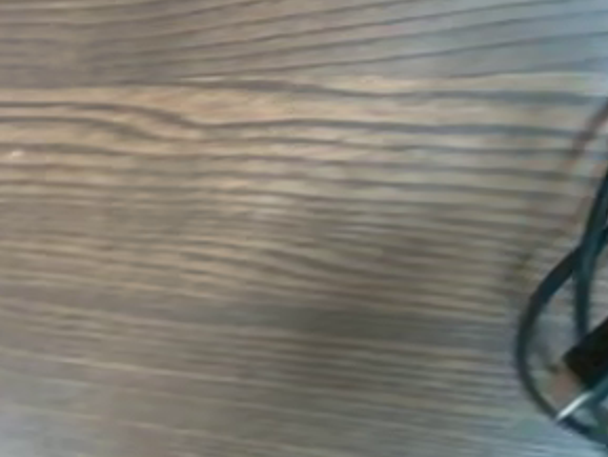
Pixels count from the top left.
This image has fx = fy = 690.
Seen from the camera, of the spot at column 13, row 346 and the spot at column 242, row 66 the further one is the spot at column 13, row 346.
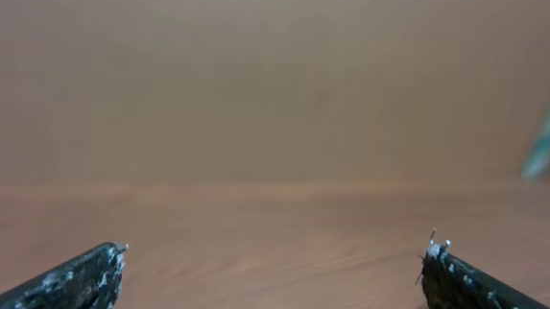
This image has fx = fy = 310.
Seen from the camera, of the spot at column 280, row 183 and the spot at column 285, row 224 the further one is the spot at column 280, row 183.
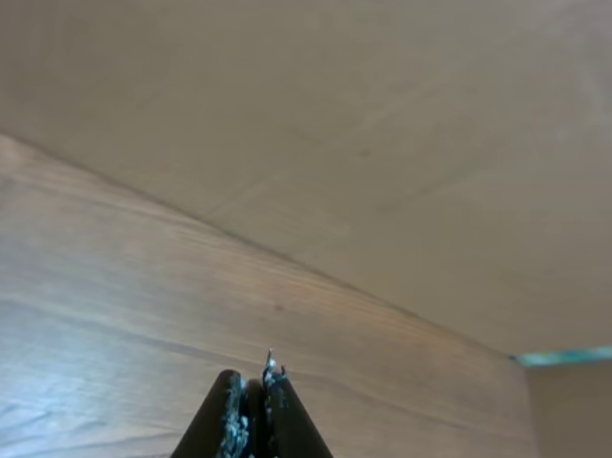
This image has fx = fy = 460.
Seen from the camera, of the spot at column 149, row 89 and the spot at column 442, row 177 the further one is the spot at column 442, row 177.
